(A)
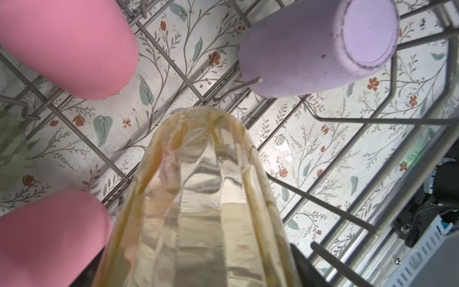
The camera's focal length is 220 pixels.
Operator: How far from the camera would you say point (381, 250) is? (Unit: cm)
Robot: The range from the camera to point (381, 250) is 37.7 cm.
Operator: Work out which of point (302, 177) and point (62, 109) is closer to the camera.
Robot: Checking point (302, 177) against point (62, 109), the one with less depth is point (62, 109).
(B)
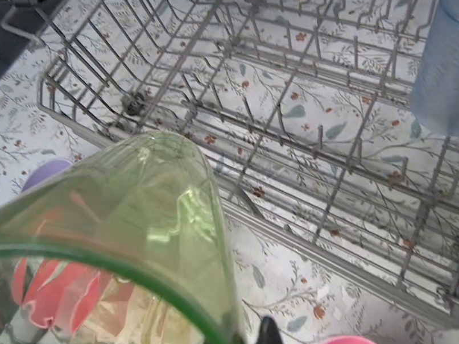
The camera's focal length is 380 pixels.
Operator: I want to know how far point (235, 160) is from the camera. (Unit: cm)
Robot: The range from the camera to point (235, 160) is 51.2 cm.
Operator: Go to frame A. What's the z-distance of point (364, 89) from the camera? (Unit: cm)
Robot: Point (364, 89) sits 34.0 cm from the camera.
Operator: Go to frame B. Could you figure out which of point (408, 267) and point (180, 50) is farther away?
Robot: Between point (408, 267) and point (180, 50), the more distant from the lens is point (180, 50).
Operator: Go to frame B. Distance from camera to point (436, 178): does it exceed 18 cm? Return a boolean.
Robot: true
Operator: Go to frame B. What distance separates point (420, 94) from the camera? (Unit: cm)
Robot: Relative to the camera, point (420, 94) sits at a depth of 39.0 cm.
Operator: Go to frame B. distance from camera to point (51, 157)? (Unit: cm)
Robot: As far as I can tell, point (51, 157) is 60.9 cm from the camera.
